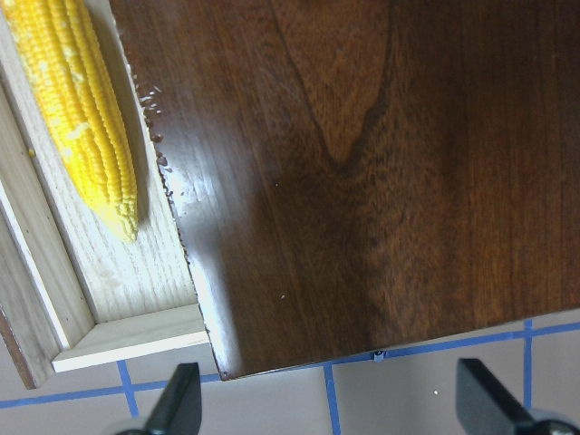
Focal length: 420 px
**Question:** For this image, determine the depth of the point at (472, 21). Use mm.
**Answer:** 217 mm

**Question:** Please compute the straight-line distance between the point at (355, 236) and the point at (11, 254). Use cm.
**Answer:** 23.9 cm

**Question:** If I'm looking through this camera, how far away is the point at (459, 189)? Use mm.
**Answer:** 240 mm

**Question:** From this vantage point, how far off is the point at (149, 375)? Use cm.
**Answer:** 50.3 cm

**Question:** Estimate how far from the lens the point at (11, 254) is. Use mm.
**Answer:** 293 mm

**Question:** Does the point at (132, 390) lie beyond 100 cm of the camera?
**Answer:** no

